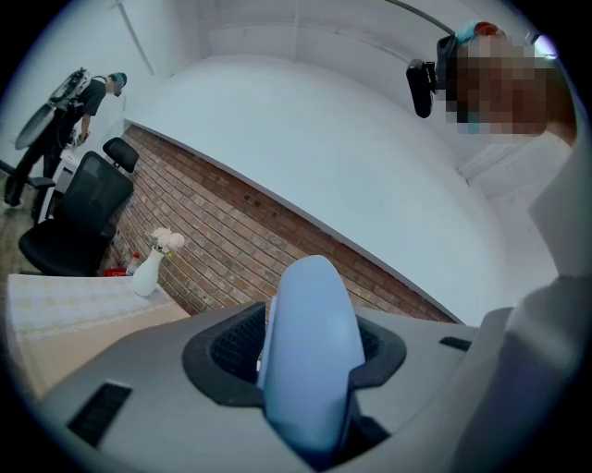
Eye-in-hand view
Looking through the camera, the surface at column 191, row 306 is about 62.9 cm away.
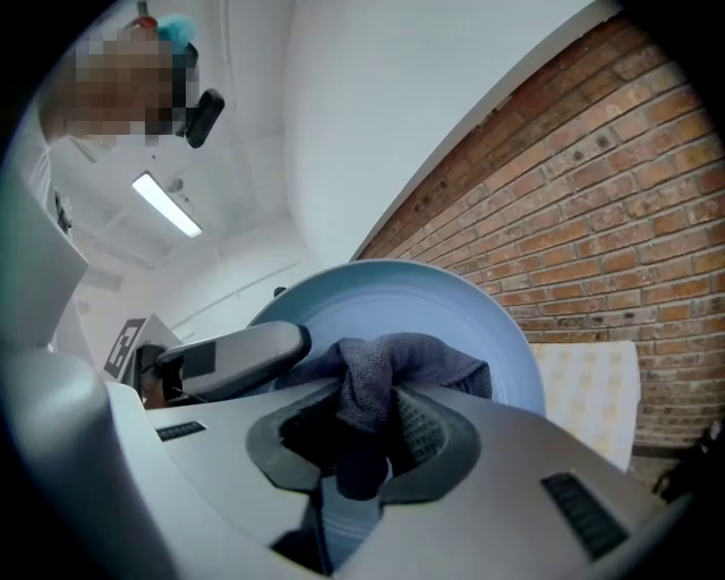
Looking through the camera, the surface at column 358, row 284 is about 14.6 cm away.
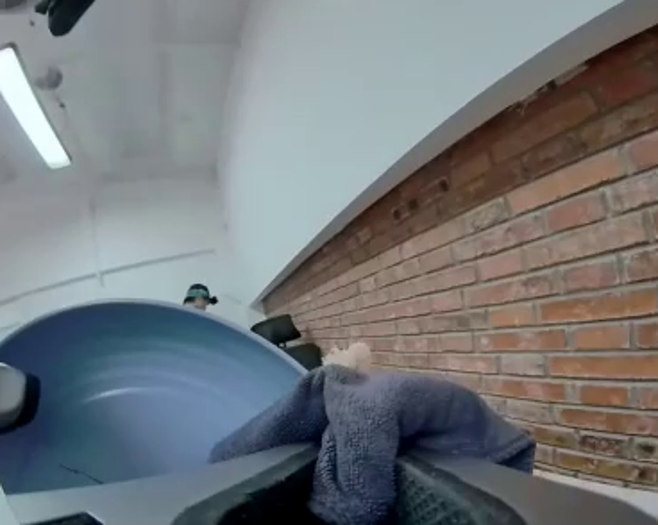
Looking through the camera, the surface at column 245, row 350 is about 13.0 cm away.
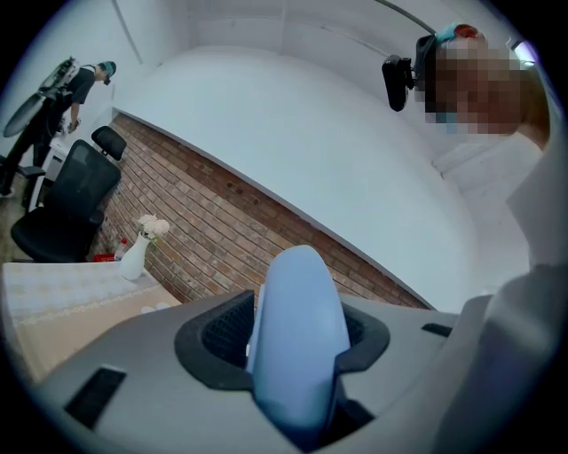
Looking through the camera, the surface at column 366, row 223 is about 69.9 cm away.
